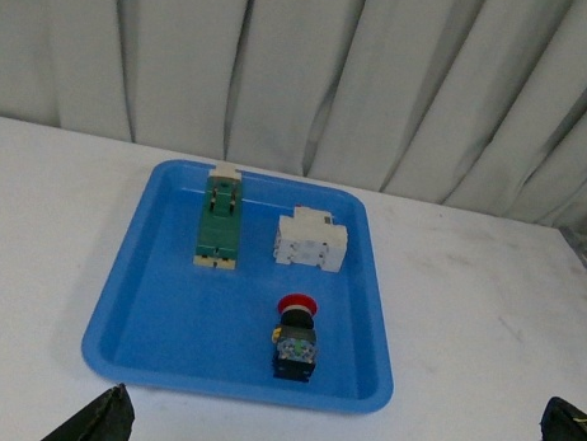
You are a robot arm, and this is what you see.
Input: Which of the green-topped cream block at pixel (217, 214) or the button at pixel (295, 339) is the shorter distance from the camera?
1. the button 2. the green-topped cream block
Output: 1. the button
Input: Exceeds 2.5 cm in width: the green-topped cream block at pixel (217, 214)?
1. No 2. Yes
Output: 2. Yes
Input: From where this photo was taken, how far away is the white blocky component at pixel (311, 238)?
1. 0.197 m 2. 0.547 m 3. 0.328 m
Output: 2. 0.547 m
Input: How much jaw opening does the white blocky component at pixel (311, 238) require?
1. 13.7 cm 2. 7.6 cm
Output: 2. 7.6 cm
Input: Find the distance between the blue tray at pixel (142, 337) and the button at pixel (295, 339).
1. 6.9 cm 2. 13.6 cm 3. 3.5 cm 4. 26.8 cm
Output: 2. 13.6 cm
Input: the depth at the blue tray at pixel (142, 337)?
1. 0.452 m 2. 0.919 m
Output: 1. 0.452 m
